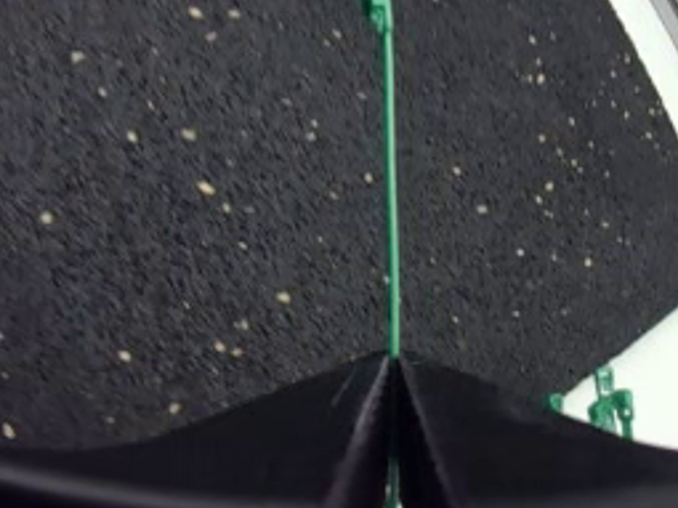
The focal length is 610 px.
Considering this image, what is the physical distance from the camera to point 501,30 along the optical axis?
34.5cm

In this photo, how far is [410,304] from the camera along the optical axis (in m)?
0.284

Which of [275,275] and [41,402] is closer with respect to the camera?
[41,402]

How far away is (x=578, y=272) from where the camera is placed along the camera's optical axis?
324 mm

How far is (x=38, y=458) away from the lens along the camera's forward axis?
1.71 inches

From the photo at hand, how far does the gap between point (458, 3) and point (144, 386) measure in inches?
10.80

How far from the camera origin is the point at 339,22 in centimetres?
30.5

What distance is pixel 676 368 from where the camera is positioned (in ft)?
1.161

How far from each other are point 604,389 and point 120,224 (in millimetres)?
217

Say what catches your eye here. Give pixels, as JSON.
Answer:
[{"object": "green cable tie", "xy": [392, 155]}]

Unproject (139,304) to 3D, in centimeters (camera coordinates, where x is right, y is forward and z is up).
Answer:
(-8.3, 24.2, -2.2)

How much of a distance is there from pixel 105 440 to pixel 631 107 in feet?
1.228

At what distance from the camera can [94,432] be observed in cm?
22.4

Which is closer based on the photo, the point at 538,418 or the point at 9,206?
the point at 538,418

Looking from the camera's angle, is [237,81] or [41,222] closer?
[41,222]

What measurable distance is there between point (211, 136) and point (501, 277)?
16.1 cm

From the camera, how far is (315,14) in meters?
0.300

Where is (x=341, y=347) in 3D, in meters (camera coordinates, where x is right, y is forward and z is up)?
(0.001, 0.269, -0.042)
